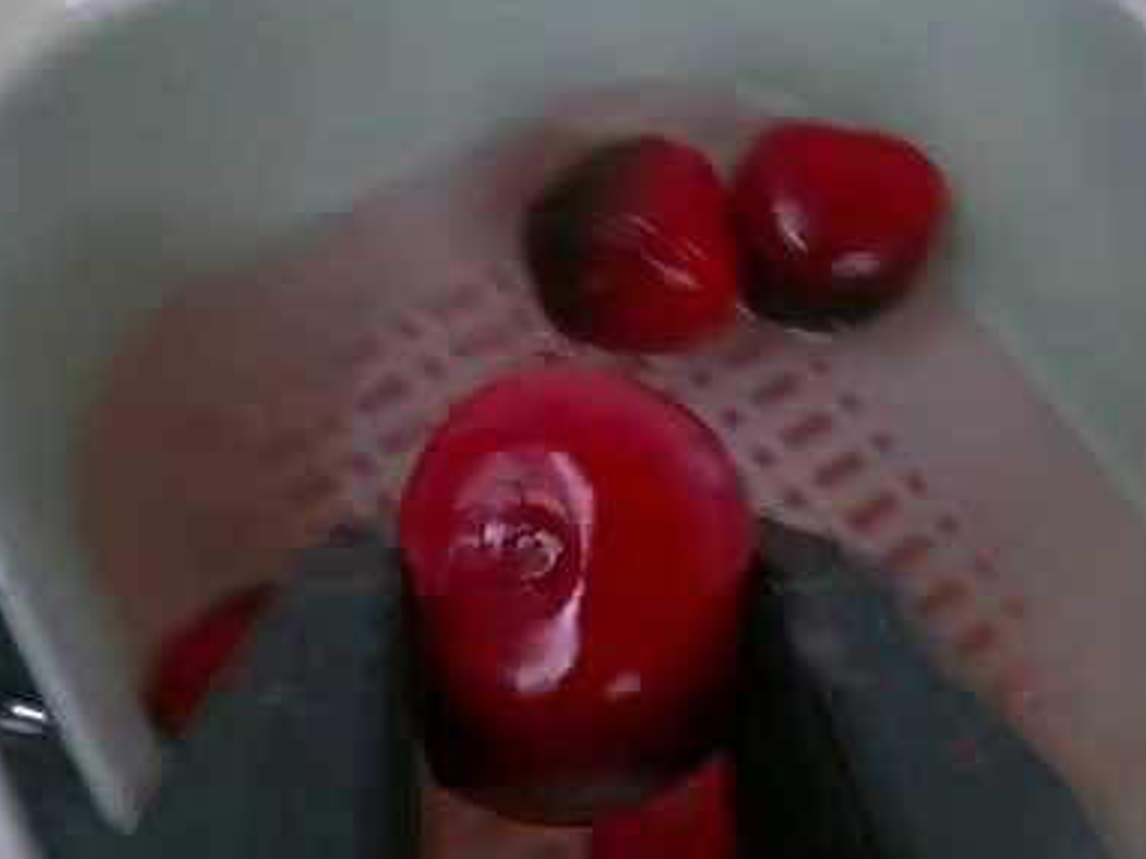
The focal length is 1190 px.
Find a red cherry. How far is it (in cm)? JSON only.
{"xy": [573, 516], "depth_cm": 8.1}
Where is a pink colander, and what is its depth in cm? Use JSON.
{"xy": [988, 516], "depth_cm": 17.5}
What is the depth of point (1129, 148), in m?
0.15
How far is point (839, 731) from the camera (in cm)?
6.6
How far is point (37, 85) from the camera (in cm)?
12.8
